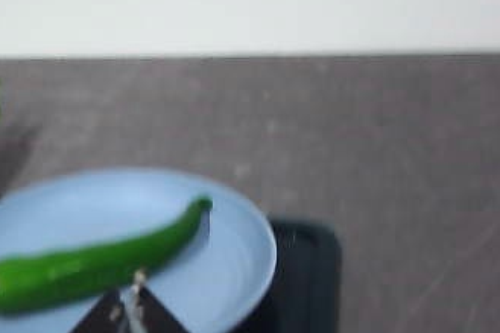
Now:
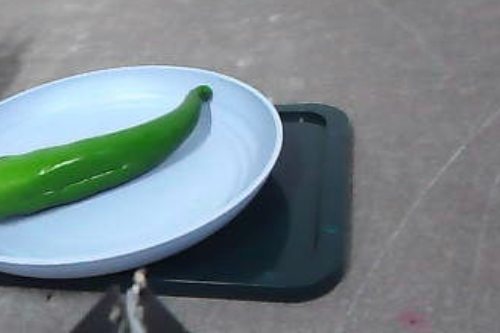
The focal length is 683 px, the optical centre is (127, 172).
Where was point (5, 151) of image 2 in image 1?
[15, 247]
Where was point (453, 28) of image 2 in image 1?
[438, 154]
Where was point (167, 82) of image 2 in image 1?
[171, 190]
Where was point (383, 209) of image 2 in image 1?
out of view
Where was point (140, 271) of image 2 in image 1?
out of view
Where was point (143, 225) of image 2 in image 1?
hidden
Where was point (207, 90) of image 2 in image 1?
[207, 201]
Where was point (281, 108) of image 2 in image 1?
[276, 224]
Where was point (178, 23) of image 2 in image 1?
[182, 123]
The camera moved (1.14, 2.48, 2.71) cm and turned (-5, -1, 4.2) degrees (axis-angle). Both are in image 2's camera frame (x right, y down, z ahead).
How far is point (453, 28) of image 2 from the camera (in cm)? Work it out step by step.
Same point in image 1: (438, 154)
Lens distortion: small
With the camera's turn undone = (438, 154) rotated by (5, 1, -4.2) degrees = (451, 70)
Disparity in y = 70 - 28 = 42 px
Pixels from centre = 70 - 172 = -102 px
Depth = (focal length * move down - pixels from centre * move ahead) / disparity = (683 * 2.48 - (-102) * 2.71) / 42 = (1693.84 - (-276.42)) / 42 = 1970.26 / 42 = 46.9 cm
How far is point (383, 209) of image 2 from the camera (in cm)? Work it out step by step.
Same point in image 1: out of view, so can't triangulate
Estimated depth ≈ 32.8 cm
